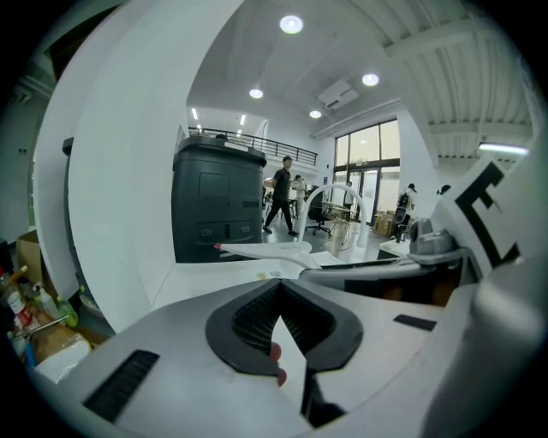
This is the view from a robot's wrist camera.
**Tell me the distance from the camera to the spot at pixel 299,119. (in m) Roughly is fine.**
roughly 4.8m

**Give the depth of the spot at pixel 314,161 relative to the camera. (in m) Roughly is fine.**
roughly 6.0m

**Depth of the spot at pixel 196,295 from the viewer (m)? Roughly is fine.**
roughly 0.3m

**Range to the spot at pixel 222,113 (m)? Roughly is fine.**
roughly 4.0m

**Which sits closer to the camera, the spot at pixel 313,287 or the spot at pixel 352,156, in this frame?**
the spot at pixel 313,287

